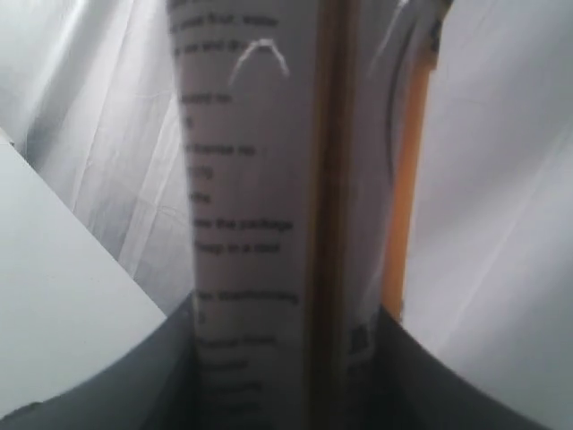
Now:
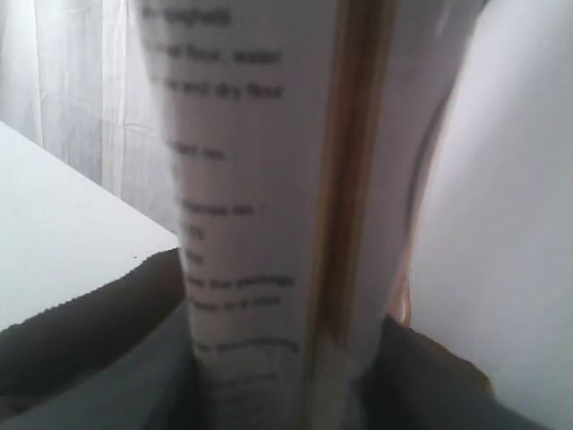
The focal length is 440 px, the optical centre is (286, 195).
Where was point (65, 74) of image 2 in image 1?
[117, 149]
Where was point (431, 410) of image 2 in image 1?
on the gripper
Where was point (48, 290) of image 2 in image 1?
[33, 365]
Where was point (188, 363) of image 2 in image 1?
on the gripper
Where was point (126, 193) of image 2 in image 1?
[141, 272]
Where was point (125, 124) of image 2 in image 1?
[160, 206]
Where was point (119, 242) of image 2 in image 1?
[120, 326]
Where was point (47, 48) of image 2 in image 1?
[108, 123]
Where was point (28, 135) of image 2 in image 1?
[62, 197]
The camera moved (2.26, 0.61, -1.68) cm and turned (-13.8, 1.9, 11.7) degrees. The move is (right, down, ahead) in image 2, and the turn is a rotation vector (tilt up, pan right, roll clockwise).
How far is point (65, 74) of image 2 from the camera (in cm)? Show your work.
Match in image 1: (117, 149)
Lens distortion: small
Without the rotation = (117, 149) rotated by (13.8, -1.9, -11.7) degrees = (74, 76)
Shift in x = 74 - 65 = 9 px, too small to triangulate
Estimated depth: about 79.5 cm
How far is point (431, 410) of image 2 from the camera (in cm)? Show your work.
Match in image 1: it moves with the camera, so can't triangulate
Estimated depth: about 6.5 cm
